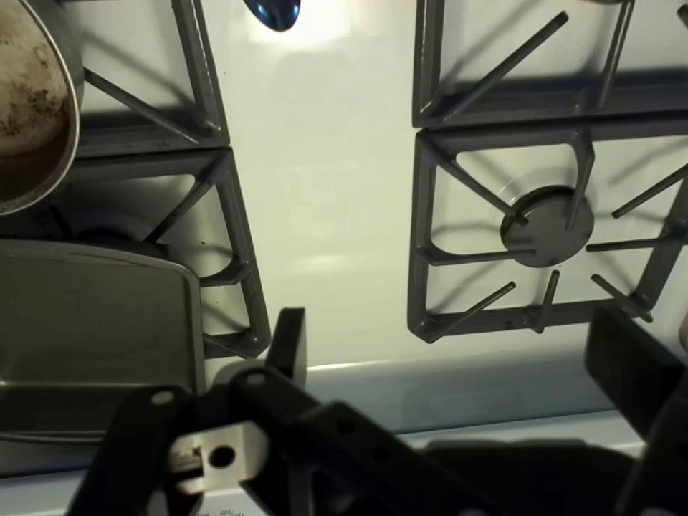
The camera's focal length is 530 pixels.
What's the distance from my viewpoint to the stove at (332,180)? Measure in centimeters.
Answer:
43.0 cm
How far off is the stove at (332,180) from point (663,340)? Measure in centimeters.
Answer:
42.6 cm
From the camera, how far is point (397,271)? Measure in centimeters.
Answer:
49.7 cm
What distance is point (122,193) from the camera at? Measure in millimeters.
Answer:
422 mm
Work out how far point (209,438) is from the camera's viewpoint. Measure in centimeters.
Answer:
11.0 cm
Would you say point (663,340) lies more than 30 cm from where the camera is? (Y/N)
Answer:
Y
